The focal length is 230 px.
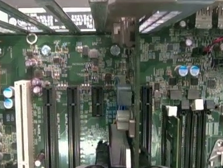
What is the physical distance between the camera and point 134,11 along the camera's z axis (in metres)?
0.101

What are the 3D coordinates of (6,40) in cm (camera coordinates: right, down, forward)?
(-8.9, -3.6, 19.0)

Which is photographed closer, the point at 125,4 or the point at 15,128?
the point at 125,4

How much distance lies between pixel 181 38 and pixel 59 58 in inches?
4.11

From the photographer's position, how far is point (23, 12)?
0.111 m

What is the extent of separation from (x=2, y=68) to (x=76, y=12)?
0.078 meters

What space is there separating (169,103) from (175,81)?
1.9cm

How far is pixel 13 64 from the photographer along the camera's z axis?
19.2 centimetres

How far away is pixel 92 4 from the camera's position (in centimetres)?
9.4

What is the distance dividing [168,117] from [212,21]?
83 millimetres

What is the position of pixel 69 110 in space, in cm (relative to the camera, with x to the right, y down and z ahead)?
(-3.6, 2.2, 19.6)

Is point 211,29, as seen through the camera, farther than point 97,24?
Yes

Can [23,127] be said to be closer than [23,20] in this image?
No

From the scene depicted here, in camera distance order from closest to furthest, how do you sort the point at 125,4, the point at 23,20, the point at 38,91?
the point at 125,4
the point at 23,20
the point at 38,91

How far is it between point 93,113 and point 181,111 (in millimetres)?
72

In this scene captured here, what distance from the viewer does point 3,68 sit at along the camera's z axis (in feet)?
0.630

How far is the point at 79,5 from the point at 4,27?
63mm

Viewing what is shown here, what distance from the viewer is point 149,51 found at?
0.196m

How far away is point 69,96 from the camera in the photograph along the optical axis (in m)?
0.194

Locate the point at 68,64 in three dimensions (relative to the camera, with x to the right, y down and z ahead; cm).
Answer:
(-3.7, -1.7, 19.4)

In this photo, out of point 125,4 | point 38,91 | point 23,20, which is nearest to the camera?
point 125,4

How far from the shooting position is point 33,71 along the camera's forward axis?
0.635 ft

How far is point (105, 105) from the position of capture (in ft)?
0.651
